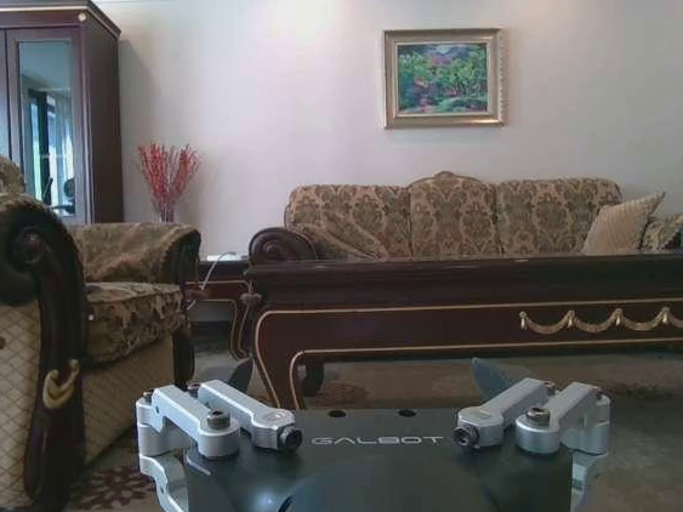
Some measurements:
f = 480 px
[request] Depth reading at the point at (432, 13)?
[reply] around 10.4 feet
[request] Let me know the depth of the point at (665, 126).
[reply] around 10.4 feet
[request] Estimate how far from the lens the point at (467, 374) is.
[reply] around 6.6 feet
[request] Out of the point at (624, 477) and the point at (474, 22), which is closer in?
[reply] the point at (624, 477)
[request] What's the range from the camera to the point at (593, 12)?
[reply] around 10.4 feet
[request] How far is the point at (242, 16) from where the picture was taken?
[reply] around 10.5 feet
[request] What's the straight distance from the point at (665, 126) over to the point at (432, 13)?
[reply] around 5.6 feet
